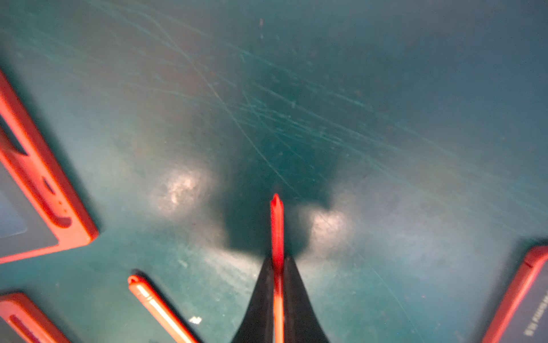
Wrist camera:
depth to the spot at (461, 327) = 10.9 centimetres.
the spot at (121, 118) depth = 7.3 centimetres.
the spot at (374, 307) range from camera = 10.4 centimetres.
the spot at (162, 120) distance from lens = 7.3 centimetres.
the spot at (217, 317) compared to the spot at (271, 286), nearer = The spot at (271, 286).
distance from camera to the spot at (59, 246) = 8.9 centimetres.
